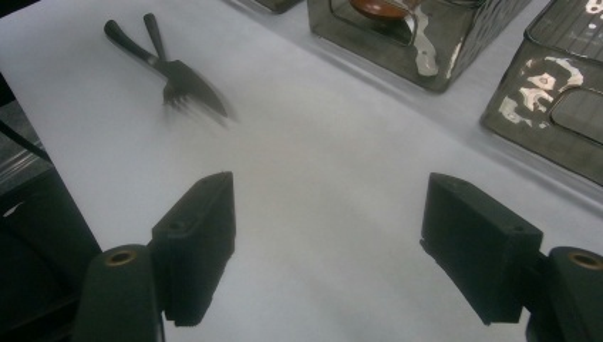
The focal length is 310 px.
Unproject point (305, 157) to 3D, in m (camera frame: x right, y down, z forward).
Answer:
(0.003, -0.011, 0.238)

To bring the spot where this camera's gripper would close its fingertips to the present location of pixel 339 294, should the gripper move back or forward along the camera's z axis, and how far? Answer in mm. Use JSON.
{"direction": "forward", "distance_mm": 73}

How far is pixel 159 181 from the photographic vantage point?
0.792ft

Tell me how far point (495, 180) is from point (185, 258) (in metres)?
0.215

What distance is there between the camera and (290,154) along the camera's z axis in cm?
24.1

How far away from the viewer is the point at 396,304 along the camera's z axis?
0.179m

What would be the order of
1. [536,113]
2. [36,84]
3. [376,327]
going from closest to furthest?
[376,327] → [536,113] → [36,84]

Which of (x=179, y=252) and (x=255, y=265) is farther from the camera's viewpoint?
(x=255, y=265)

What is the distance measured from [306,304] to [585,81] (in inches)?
7.76

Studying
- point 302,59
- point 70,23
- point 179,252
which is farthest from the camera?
point 70,23

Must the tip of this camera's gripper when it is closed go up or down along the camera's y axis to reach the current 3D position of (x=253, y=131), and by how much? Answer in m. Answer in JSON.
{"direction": "up", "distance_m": 0.039}

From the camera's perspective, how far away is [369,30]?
0.841 ft

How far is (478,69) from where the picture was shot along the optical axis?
0.868 feet

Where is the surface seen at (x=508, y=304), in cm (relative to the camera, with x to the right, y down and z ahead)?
(4.8, 3.1, 7.1)

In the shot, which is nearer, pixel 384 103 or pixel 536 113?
pixel 536 113

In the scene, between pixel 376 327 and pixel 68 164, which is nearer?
pixel 376 327

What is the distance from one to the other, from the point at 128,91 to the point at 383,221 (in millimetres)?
266

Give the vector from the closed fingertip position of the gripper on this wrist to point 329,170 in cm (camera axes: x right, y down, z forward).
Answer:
(1.2, -0.7, 11.7)

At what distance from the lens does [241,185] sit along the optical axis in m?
0.231

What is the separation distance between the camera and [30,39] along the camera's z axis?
36.6 cm

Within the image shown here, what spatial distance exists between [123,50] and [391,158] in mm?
308

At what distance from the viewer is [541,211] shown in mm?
197

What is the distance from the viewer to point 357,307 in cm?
18.1

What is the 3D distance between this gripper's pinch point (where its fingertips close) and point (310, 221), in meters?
0.102

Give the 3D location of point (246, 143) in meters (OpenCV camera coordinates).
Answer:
(-0.044, -0.023, 0.251)

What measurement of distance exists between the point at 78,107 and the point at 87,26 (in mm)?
139

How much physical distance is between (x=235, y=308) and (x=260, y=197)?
0.075 metres
